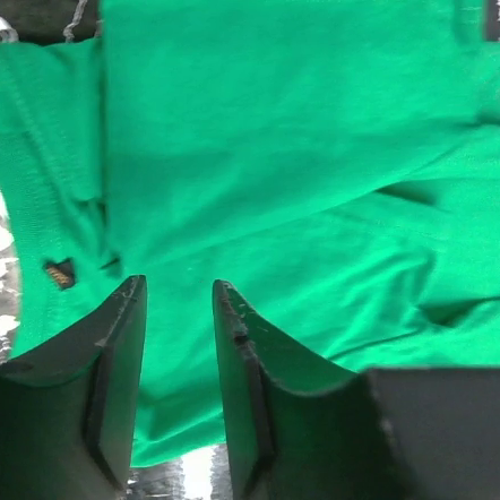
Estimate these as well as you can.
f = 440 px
Input: Gripper aimed at the green t-shirt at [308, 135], within 4.7 cm?
Output: No.
Input: What is the remaining forward travel for the fingers to reach the green t-shirt (cm)?
Output: 9.3
